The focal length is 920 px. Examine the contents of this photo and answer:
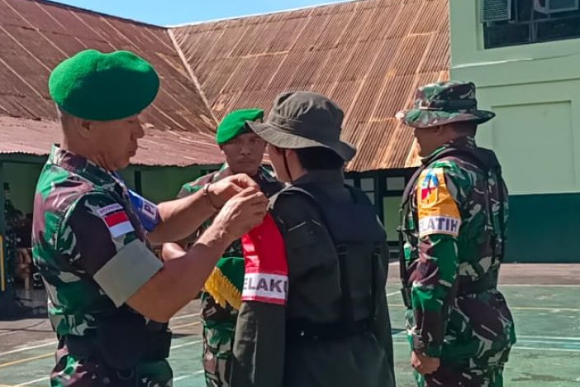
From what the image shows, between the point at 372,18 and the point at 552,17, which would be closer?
the point at 552,17

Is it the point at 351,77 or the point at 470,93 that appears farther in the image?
the point at 351,77

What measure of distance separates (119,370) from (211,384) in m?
1.56

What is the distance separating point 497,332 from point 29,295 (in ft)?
40.0

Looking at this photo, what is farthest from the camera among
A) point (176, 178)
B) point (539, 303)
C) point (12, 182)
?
point (176, 178)

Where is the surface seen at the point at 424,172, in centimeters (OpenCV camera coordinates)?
(53, -8, 367)

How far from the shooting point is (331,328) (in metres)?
2.66

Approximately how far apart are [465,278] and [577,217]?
1479cm

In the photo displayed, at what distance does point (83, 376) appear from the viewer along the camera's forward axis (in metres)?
2.39

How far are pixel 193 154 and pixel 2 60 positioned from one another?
429cm

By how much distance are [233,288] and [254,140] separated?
2.27 feet

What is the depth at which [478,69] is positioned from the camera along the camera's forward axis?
18311 mm

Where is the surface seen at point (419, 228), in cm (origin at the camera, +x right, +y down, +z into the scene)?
(50, 13, 357)

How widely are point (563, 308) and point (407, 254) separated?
8.14 metres

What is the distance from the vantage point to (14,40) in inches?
735

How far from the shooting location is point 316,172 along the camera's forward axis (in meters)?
2.78

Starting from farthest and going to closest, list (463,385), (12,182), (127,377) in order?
(12,182) > (463,385) > (127,377)

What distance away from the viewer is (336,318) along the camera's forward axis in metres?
2.67

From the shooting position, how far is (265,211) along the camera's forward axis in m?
2.46

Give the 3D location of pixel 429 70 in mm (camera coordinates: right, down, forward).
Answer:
(3121, -2761, 20754)

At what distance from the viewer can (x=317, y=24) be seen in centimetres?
2450

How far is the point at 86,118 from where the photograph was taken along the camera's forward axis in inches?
95.4
